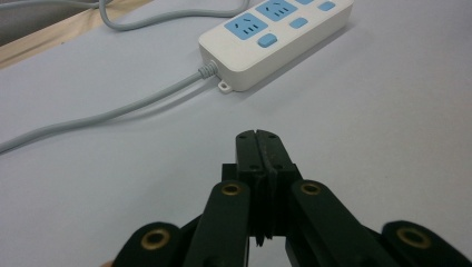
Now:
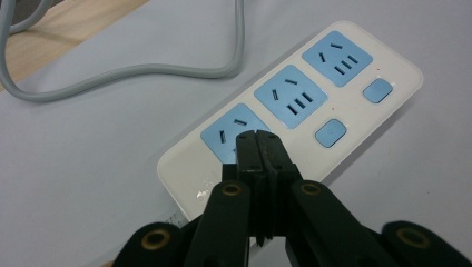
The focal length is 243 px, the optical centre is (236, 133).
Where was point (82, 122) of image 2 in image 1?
[148, 39]
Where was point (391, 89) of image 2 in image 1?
[334, 5]
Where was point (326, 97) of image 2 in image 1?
[296, 8]
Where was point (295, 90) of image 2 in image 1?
[279, 7]
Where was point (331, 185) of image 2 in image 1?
[302, 62]
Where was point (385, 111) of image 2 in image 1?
[330, 14]
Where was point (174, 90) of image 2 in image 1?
[206, 23]
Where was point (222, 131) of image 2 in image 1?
[236, 24]
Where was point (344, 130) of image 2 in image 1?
[306, 21]
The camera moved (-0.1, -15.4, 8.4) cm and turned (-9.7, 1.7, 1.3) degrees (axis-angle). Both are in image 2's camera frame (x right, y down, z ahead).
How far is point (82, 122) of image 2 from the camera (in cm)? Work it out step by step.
Same point in image 1: (148, 39)
Lens distortion: small
With the camera's turn undone = (148, 39) rotated by (9.7, -1.7, -1.3) degrees = (129, -11)
Parallax in y = -11 - 122 = -133 px
Pixels from centre = -11 - 133 = -144 px
Depth = (focal length × move down - pixels from centre × move ahead) / parallax = (243 × (-15.4) - (-144) × 8.4) / (-133) = (-3742.2 - (-1209.6)) / (-133) = -2532.6 / (-133) = 19.0 cm
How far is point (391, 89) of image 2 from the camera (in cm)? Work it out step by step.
Same point in image 1: (334, 5)
Lens distortion: small
With the camera's turn undone = (334, 5) rotated by (9.7, -1.7, -1.3) degrees = (333, -54)
Parallax in y = -54 - 89 = -143 px
Pixels from centre = -54 - 133 = -187 px
Depth = (focal length × move down - pixels from centre × move ahead) / parallax = (243 × (-15.4) - (-187) × 8.4) / (-143) = (-3742.2 - (-1570.8)) / (-143) = -2171.4 / (-143) = 15.2 cm
